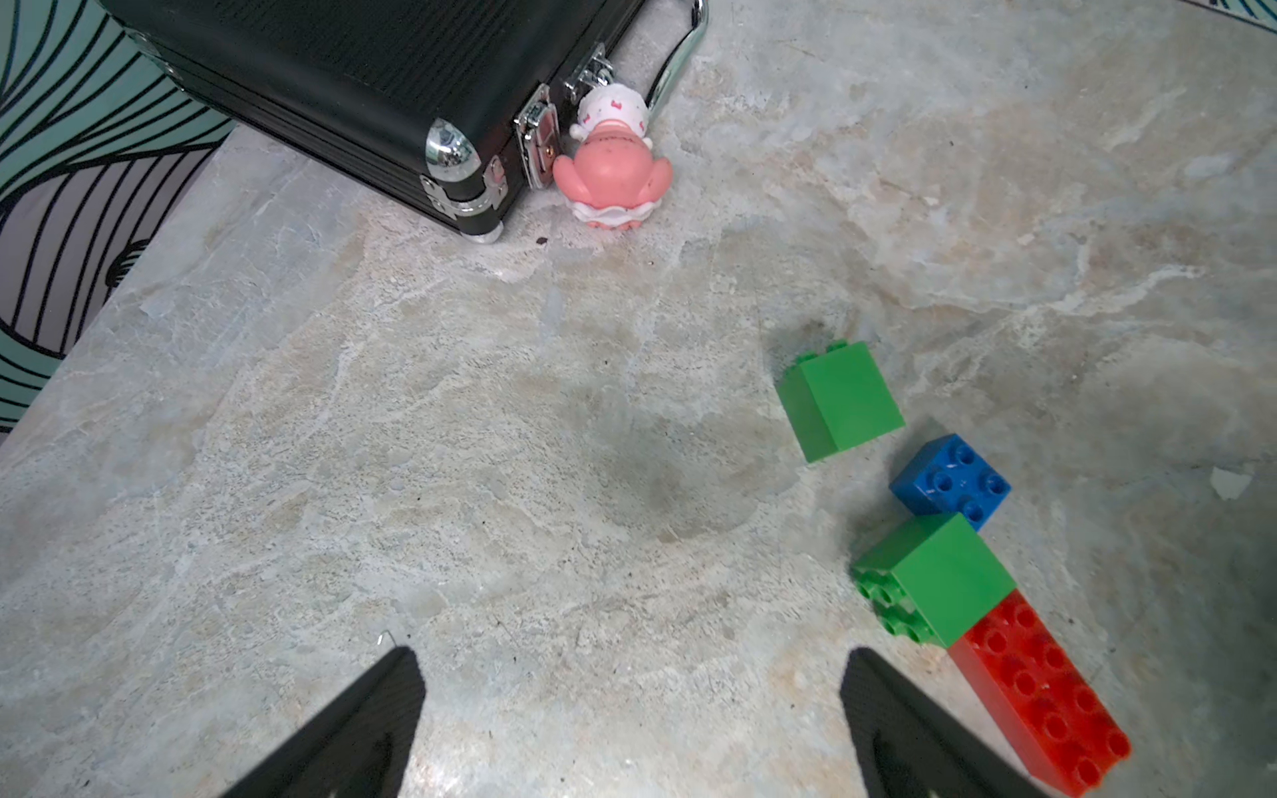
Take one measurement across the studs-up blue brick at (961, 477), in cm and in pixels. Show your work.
True span ≈ 3.5 cm
Edge pixels: (925, 515), (981, 457)
Span in the image = √((981 − 925)² + (515 − 457)²) = 81 px
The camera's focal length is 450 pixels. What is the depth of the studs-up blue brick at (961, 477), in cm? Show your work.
Distance from the camera = focal length × true span / span in the image = 450 × 3.5 / 81 = 19.4 cm
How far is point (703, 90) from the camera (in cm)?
26.9
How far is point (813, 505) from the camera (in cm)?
20.9
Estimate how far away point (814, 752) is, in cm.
18.3
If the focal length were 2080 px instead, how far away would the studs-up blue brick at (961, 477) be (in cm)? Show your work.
Distance from the camera = focal length × true span / span in the image = 2080 × 3.5 / 81 = 89.9 cm
